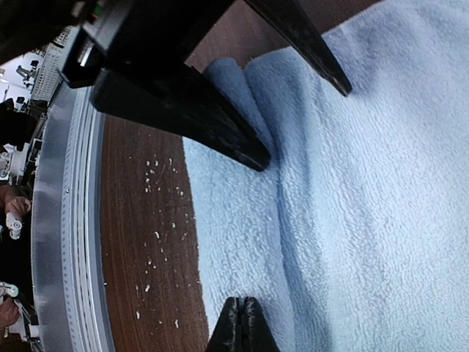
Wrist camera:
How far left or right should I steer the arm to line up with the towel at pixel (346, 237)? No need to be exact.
With respect to the gripper tips, the lateral displacement of the towel at pixel (346, 237) is 4 cm right.

